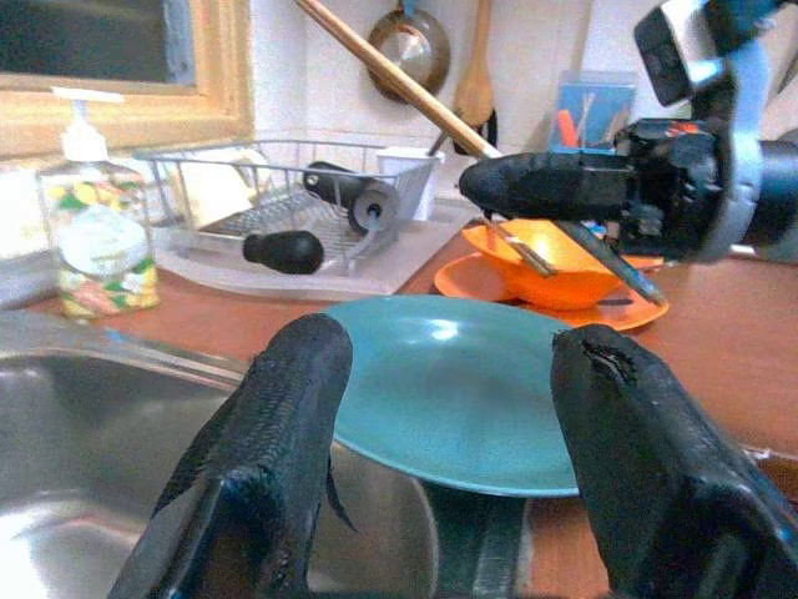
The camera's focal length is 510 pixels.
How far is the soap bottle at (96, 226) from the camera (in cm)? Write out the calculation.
Actual span ≈ 17.9 cm
Endpoints: (75, 90), (111, 315)
Span in pixels = sqrt((111 - 75)^2 + (315 - 90)^2) = 228 px
Depth = focal length * actual span / span in pixels = 510 * 17.9 / 228 = 40.0 cm
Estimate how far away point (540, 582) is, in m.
0.217
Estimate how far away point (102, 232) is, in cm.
40.7
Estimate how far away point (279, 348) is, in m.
0.087
